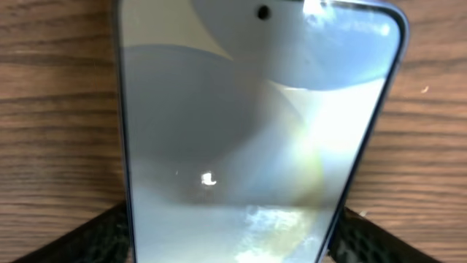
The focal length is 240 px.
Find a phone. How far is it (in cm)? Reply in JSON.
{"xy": [257, 77], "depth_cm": 6.5}
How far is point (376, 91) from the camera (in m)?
0.068
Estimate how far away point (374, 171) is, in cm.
8.7
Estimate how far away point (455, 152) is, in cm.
8.3
